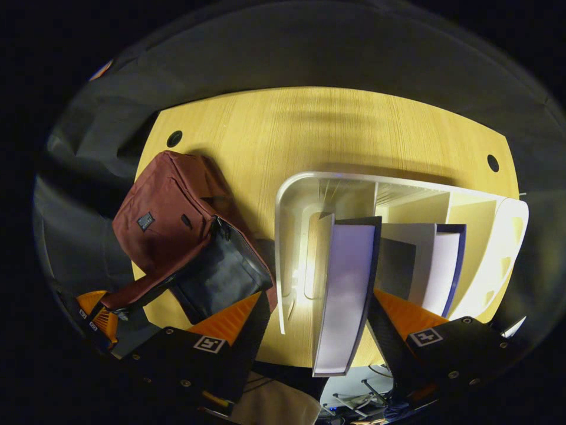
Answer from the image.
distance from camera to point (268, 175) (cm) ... 35.9
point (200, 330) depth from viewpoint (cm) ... 8.6
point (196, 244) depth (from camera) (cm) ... 29.0
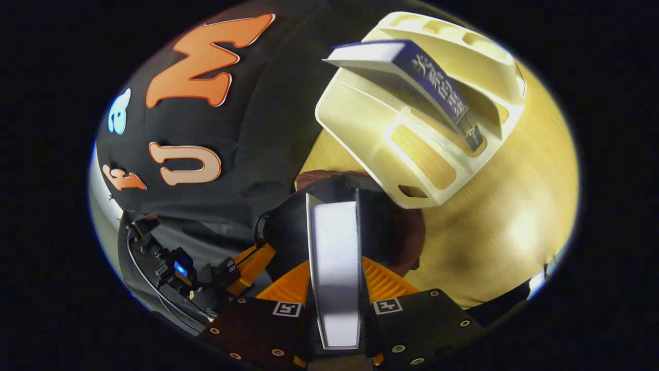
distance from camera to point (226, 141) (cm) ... 46.3
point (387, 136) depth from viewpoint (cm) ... 33.4
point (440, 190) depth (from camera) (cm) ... 24.3
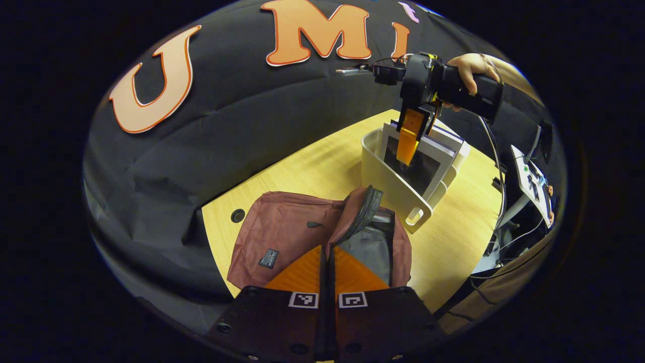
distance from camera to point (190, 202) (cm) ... 45.8
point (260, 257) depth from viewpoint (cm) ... 29.6
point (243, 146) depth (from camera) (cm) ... 44.7
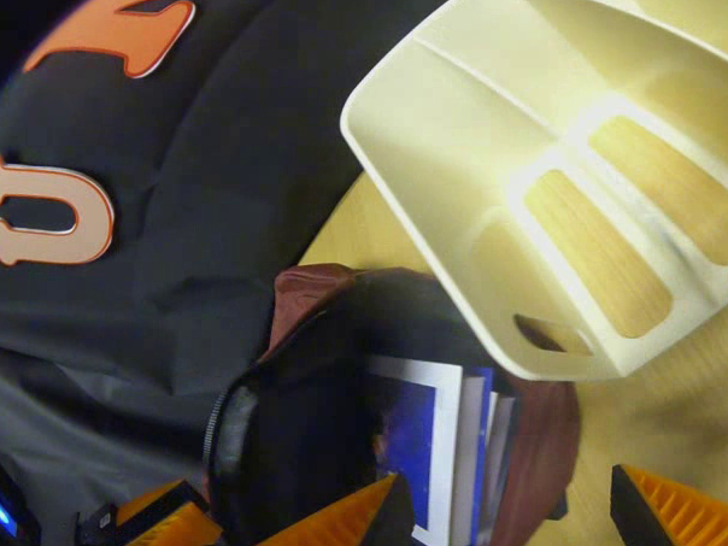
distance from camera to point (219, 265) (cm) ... 68.0
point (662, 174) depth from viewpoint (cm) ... 21.3
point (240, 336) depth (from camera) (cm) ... 76.8
